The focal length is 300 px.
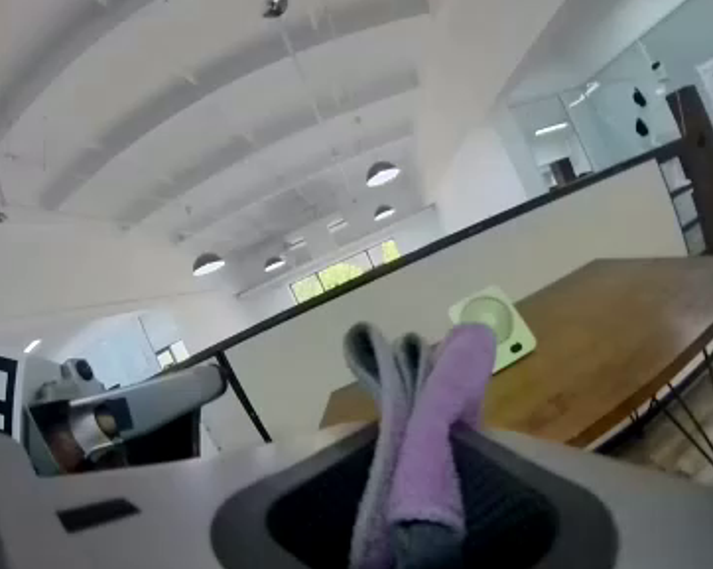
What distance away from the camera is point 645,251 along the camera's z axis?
77.8 cm

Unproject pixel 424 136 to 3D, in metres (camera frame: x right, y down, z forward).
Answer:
(1.150, -2.694, 4.934)

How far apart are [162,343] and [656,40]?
8740 millimetres

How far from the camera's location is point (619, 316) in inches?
16.98

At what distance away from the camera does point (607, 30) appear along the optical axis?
186.2 cm

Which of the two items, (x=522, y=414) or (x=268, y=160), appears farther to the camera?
(x=268, y=160)

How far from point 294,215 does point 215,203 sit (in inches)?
64.58

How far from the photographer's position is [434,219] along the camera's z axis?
19.312ft

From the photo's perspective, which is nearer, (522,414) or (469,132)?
(522,414)

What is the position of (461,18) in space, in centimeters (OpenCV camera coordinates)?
(94.5, -277.6, 230.4)

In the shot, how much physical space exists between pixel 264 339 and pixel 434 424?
0.894m

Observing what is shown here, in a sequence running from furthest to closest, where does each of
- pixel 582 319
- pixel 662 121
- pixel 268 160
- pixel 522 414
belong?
pixel 268 160 → pixel 662 121 → pixel 582 319 → pixel 522 414

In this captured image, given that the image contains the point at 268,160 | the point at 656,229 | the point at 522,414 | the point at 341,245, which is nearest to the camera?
the point at 522,414

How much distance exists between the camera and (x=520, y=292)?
839 mm

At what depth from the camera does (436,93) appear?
3749 millimetres

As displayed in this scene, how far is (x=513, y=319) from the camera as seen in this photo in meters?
0.543

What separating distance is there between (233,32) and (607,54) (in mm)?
4359

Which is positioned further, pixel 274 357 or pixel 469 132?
pixel 469 132

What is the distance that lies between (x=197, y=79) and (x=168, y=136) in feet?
2.817

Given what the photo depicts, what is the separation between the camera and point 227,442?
3.123 ft

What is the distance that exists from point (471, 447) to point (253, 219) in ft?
20.528

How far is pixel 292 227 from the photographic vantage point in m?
6.343

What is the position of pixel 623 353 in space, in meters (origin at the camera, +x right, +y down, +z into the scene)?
(0.401, 0.113, 0.335)
